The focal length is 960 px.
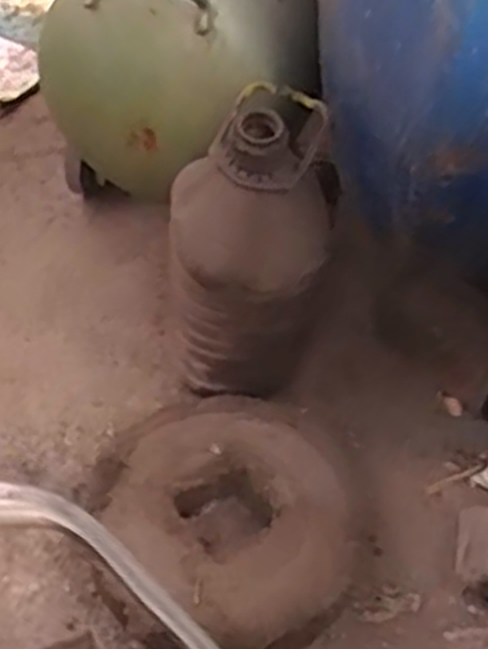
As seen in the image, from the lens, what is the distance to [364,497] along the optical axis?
3.210ft

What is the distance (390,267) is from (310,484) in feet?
0.873

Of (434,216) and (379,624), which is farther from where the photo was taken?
(379,624)

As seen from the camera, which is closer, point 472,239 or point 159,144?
point 472,239

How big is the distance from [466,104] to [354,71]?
130mm

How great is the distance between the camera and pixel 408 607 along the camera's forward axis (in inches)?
34.03

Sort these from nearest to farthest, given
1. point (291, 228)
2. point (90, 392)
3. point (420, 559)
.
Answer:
1. point (291, 228)
2. point (420, 559)
3. point (90, 392)

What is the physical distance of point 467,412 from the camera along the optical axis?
3.376 feet

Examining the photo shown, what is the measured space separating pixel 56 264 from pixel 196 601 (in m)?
0.528

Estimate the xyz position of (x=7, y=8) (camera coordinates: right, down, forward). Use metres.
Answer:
(-0.378, -0.505, 1.507)

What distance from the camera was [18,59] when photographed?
1.411m

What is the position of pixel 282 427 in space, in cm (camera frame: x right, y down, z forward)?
(3.6, 9.8, 92.1)

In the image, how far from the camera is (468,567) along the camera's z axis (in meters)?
0.883

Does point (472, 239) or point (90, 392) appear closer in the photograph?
point (472, 239)

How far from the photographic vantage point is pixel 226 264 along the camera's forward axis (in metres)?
0.844

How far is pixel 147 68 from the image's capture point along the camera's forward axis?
0.878 meters

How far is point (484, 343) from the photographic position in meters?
1.006

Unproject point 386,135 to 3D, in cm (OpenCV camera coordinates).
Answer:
(10.6, -14.2, 72.6)

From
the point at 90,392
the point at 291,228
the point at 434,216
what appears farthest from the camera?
the point at 90,392

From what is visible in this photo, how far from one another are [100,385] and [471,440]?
394 mm

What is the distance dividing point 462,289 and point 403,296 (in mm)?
62

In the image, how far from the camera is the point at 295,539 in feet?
2.742

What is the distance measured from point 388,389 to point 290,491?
0.217 m
